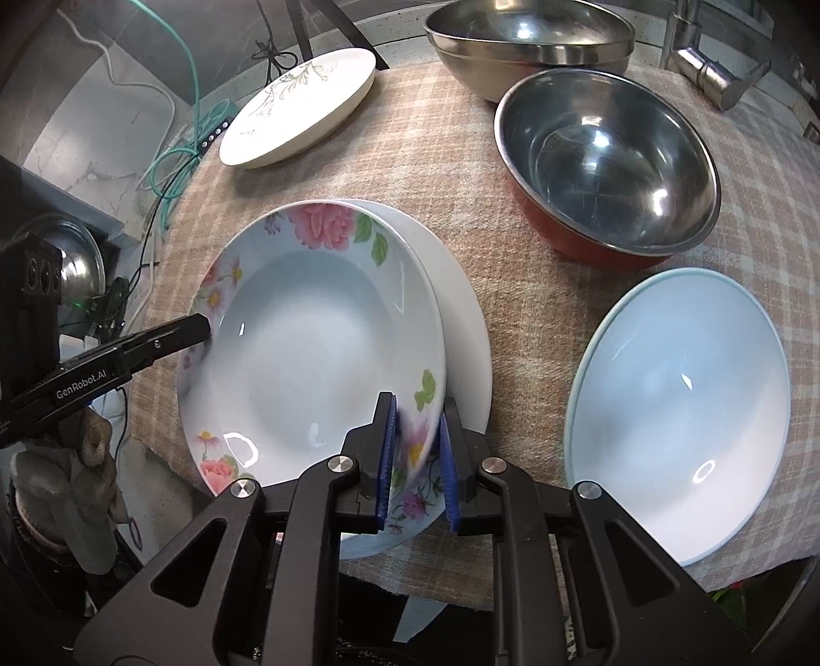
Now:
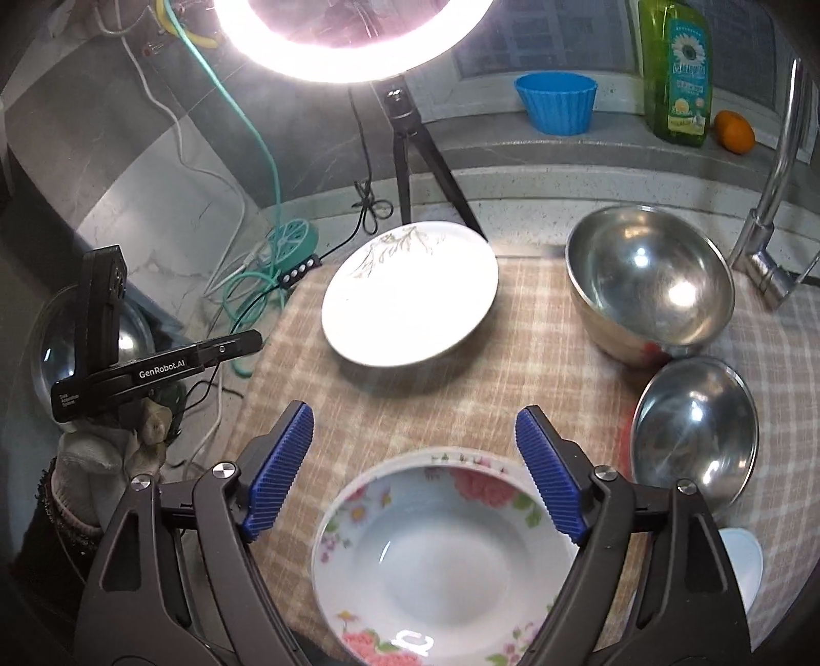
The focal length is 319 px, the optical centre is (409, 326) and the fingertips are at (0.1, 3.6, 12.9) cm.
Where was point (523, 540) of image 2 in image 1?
[380, 294]
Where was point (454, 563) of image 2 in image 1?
[311, 349]
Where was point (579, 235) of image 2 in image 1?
[446, 12]
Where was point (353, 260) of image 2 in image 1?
[255, 102]
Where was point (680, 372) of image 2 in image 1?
[567, 81]
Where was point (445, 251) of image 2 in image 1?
[337, 74]
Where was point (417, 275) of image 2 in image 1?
[312, 98]
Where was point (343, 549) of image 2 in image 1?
[203, 349]
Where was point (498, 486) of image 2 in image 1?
[337, 215]
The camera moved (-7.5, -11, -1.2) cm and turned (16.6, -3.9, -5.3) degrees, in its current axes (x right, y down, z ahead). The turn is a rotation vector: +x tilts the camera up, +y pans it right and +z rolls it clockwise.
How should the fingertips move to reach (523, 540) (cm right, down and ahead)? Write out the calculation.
Match in image 1: (380, 294)
Lens distortion: too large to triangulate
Depth ≈ 16.5 cm
Right of the camera ≈ 7.5 cm
Down from the camera ≈ 14.1 cm
From the fingertips = (right, down, depth) - fingertips = (7.5, 14.1, 16.5) - (0.1, 3.6, 12.9) = (7.4, 10.5, 3.6) cm
Between the fingers? no
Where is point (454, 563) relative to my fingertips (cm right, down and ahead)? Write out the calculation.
Match in image 1: (311, 349)
Lens distortion: too large to triangulate
Depth ≈ 18.0 cm
Right of the camera ≈ 3.2 cm
Down from the camera ≈ 17.1 cm
From the fingertips = (right, down, depth) - fingertips = (3.2, 17.1, 18.0) - (0.1, 3.6, 12.9) = (3.1, 13.5, 5.1) cm
Between the fingers? no
